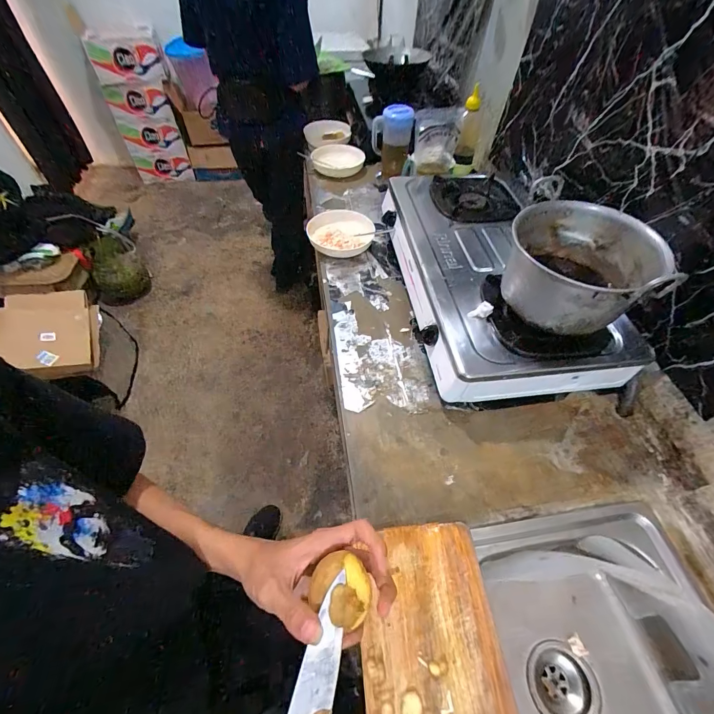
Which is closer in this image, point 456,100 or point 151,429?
point 456,100

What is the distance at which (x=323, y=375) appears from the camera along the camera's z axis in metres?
1.616

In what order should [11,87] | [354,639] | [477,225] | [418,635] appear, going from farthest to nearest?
[11,87] > [477,225] > [418,635] > [354,639]

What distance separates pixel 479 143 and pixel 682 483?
3.508ft

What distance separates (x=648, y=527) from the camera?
56.2 cm

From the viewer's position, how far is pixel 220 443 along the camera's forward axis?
143.3 centimetres

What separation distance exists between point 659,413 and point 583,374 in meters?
0.180

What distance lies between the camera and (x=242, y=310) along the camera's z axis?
181.2cm

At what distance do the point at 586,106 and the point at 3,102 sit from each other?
8.379 ft

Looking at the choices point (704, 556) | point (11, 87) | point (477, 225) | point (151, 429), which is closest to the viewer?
point (704, 556)

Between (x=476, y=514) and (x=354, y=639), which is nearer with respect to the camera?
(x=354, y=639)

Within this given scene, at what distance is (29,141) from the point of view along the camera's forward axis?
1.873 m

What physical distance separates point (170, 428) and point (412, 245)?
47.22 inches

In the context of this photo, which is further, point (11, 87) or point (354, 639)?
point (11, 87)

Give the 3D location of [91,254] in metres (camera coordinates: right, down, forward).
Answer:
(-1.185, -0.459, 1.566)

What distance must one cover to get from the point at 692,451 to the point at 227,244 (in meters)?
2.103

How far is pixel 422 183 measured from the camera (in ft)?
3.174

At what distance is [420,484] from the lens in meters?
0.604

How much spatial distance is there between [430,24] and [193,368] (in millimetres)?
1720

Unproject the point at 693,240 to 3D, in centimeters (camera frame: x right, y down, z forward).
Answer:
(55.5, -19.2, 57.9)

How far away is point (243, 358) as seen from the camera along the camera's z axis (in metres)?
1.658

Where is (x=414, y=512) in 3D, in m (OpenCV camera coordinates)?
(0.096, 0.257, 0.579)

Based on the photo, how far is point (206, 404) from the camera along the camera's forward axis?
60.05 inches
